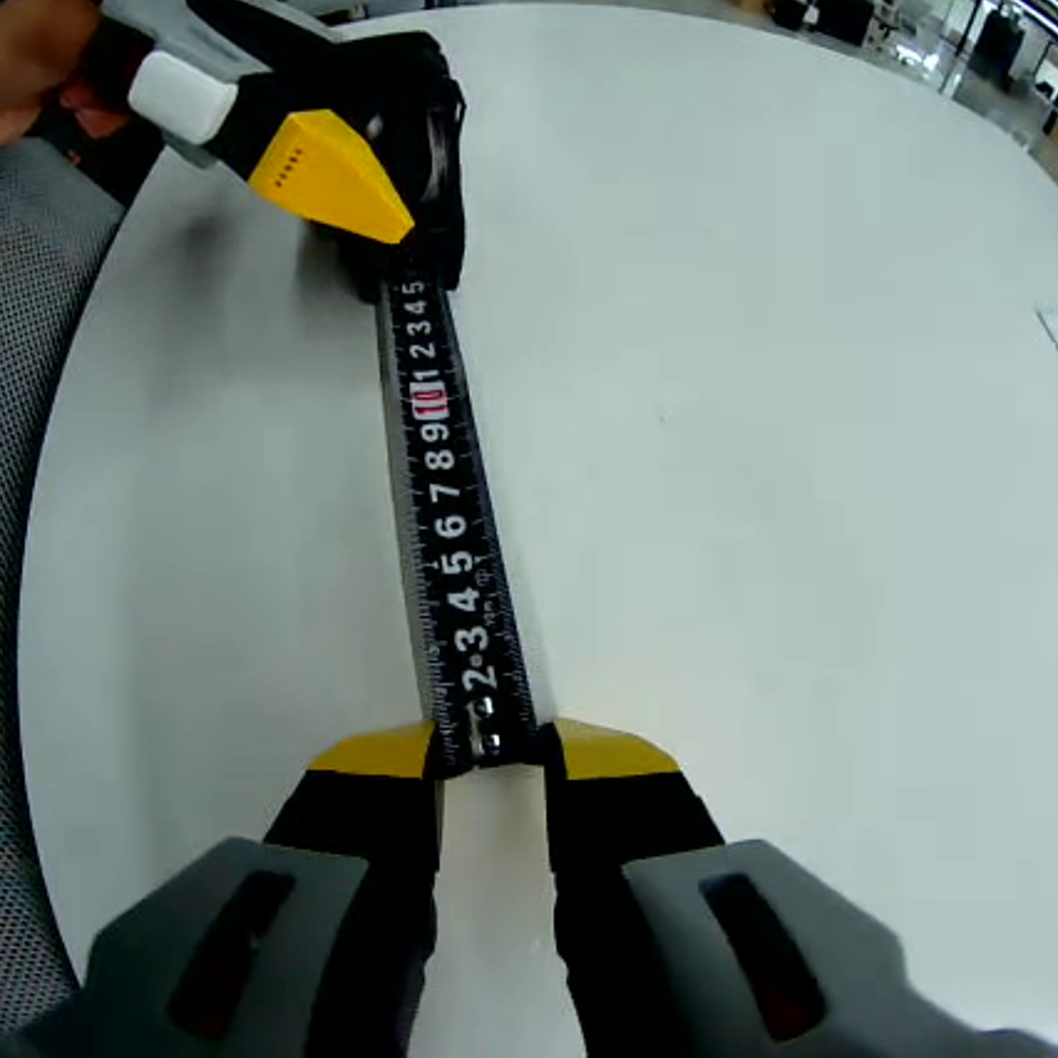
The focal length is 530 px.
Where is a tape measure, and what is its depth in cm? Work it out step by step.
Position in the image: (463, 612)
Edges: (400, 527), (490, 509)
Apparent span = √((490 − 400)² + (527 − 509)²) = 92 px
Actual span ≈ 2.2 cm
Distance from the camera = focal length × actual span / apparent span = 530 × 2.2 / 92 = 12.7 cm
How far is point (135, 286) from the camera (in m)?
0.20
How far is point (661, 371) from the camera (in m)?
0.17
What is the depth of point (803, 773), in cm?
11.3
